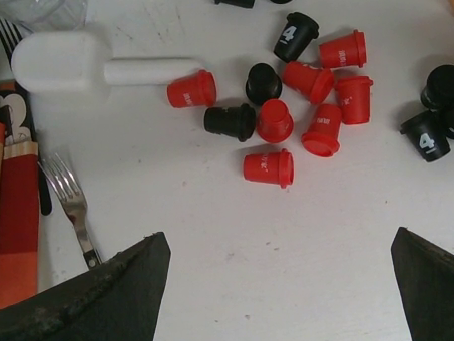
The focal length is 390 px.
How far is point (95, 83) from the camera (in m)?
0.381
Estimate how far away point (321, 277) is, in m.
0.368
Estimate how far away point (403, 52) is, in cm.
39.8
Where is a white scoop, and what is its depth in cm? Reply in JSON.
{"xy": [58, 65], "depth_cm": 37.0}
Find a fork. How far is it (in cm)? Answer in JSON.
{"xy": [63, 181], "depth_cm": 39.2}
